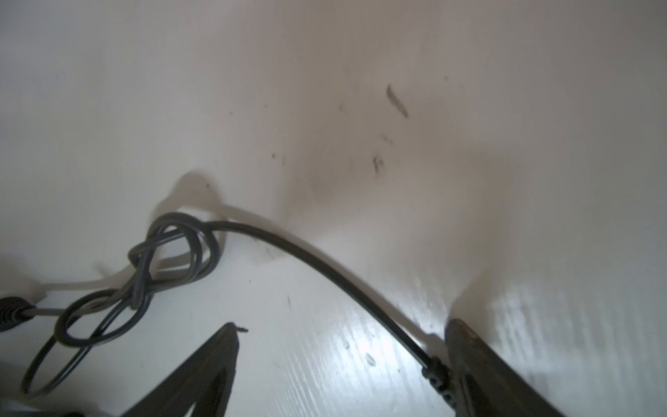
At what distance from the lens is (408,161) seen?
0.093 metres

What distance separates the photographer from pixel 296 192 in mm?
109

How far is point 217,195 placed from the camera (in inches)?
4.80

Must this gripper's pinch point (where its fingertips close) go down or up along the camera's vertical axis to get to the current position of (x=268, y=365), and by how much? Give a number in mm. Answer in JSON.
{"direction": "down", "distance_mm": 35}

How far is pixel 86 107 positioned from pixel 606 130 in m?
0.244

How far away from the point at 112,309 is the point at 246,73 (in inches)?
6.83

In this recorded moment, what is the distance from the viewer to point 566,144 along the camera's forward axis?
78mm

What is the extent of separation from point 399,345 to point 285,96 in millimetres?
117

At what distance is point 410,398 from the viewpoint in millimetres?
111

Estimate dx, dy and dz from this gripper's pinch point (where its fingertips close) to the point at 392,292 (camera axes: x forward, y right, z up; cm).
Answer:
(0.9, 2.3, 1.4)

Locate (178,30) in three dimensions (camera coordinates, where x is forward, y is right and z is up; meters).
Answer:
(0.112, -0.077, 0.078)

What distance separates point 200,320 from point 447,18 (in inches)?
7.29

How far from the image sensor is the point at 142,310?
0.146 meters

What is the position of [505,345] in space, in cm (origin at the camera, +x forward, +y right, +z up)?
(9.4, 6.8, -5.3)

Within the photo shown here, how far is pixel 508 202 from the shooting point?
0.086 metres

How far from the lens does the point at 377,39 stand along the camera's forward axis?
8.9 centimetres

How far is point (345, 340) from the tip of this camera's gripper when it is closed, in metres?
0.023

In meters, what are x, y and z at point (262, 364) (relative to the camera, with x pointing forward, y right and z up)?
(0.134, -0.043, -0.086)

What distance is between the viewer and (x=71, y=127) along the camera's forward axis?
14.4cm

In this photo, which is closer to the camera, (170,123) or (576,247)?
(576,247)

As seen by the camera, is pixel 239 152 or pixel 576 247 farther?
pixel 239 152

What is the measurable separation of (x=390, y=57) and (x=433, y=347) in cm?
11.4

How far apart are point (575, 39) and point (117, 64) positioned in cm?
20.2

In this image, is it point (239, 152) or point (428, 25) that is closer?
point (428, 25)

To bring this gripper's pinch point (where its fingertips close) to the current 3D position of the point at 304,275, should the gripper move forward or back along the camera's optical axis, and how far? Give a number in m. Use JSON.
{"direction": "forward", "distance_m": 0.020}
